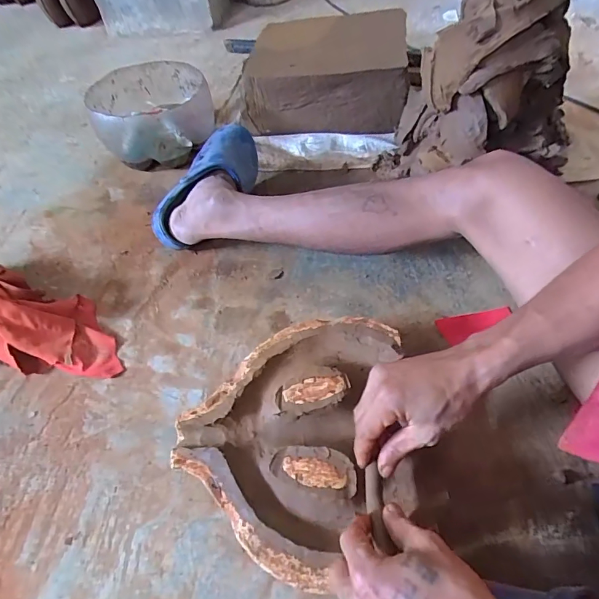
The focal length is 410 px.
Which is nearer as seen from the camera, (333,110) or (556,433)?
(556,433)

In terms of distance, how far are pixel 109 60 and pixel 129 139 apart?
25.95 inches

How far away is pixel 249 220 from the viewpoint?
596 mm

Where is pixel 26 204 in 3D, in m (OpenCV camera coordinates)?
(-0.531, -0.184, 0.800)

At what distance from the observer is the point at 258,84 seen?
78.1 centimetres

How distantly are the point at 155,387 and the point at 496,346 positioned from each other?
415mm

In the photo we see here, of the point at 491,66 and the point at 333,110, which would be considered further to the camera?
the point at 333,110

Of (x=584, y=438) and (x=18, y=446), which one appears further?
(x=18, y=446)

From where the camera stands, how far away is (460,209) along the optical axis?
0.494m

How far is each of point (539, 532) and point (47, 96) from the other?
1.353 m

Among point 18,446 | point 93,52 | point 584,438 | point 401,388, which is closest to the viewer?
point 401,388

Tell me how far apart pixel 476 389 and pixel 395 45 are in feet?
2.451

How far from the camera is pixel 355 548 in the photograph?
0.992 ft

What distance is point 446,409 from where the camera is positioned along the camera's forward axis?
361 mm

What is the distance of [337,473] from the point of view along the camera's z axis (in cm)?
41.3

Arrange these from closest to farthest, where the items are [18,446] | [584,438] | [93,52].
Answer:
[584,438]
[18,446]
[93,52]

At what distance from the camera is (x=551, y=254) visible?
430 mm

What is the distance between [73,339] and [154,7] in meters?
1.167

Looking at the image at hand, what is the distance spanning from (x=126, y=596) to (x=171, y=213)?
0.493 meters

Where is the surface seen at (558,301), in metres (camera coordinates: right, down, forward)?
(0.222, 0.001, 0.355)

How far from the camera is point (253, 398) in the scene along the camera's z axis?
1.573 ft

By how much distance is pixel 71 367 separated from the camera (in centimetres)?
56.4

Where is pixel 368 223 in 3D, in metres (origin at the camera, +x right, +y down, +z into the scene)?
(0.089, -0.099, 0.538)
